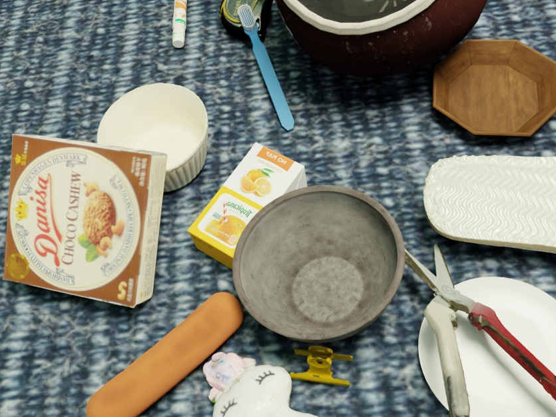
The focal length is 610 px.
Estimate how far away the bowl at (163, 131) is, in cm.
64.3
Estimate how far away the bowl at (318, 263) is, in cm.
53.7
